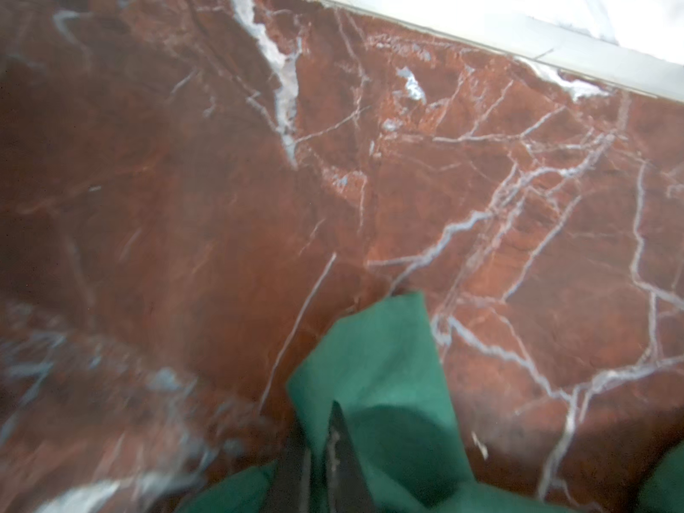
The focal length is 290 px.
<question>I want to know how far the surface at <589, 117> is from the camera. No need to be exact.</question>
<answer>About 143 mm.</answer>
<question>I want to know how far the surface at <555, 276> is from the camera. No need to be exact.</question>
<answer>About 138 mm.</answer>
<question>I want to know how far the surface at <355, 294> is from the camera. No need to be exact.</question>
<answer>About 112 mm.</answer>
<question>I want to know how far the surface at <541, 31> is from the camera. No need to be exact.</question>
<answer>About 147 mm.</answer>
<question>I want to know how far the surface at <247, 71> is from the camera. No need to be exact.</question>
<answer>About 101 mm.</answer>
